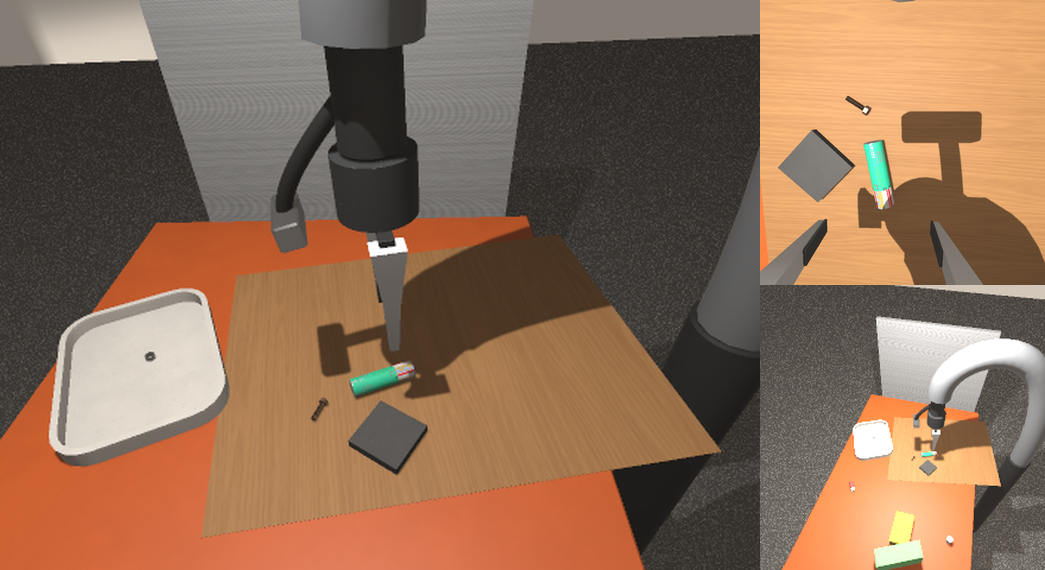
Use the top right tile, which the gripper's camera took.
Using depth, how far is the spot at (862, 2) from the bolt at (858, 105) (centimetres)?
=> Approximately 9.0 cm.
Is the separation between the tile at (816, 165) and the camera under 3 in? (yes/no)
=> No.
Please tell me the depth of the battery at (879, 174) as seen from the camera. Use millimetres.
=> I'd say 168 mm.
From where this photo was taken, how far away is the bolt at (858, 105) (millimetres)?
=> I'd say 169 mm.
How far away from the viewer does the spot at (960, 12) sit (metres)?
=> Depth: 0.161 m.
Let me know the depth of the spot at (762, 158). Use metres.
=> The camera is 0.185 m from the spot at (762, 158).
